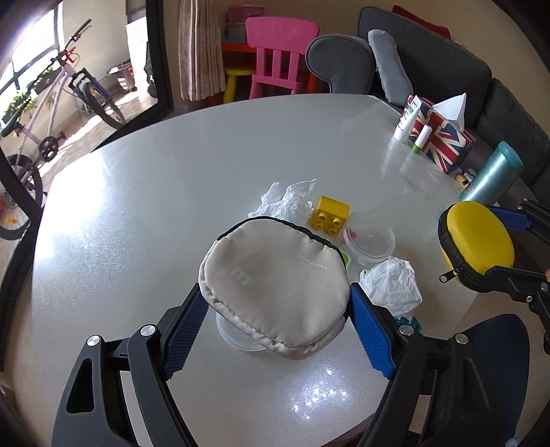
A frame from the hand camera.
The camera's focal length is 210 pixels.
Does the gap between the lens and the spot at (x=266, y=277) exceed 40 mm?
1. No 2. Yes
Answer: 2
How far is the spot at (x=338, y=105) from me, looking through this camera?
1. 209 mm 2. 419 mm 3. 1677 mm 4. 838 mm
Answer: 2
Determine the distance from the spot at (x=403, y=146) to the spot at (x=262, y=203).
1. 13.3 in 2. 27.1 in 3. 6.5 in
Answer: 1
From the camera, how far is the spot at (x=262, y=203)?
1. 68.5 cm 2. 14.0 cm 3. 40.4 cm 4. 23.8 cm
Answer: 4
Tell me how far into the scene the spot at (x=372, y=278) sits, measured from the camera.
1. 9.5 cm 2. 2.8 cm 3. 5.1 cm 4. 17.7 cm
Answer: 4
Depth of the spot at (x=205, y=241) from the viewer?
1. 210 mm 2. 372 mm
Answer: 1
